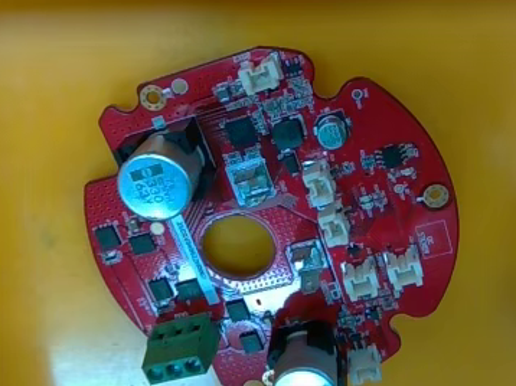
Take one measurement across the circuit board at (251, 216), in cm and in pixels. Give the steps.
Actual size ≈ 9.0 cm
Opposite edges: (93, 248), (449, 178)
Size in pixels = √((449 - 93)² + (248 - 178)²) = 363 px
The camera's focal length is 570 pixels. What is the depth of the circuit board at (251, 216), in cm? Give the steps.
Distance from the camera = focal length · actual size / size in pixels = 570 · 9.0 / 363 = 14.1 cm
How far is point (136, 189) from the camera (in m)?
0.12
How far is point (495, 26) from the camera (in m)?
0.14
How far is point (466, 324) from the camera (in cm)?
16.5
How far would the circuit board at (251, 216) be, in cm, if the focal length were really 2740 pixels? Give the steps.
Distance from the camera = focal length · actual size / size in pixels = 2740 · 9.0 / 363 = 67.9 cm
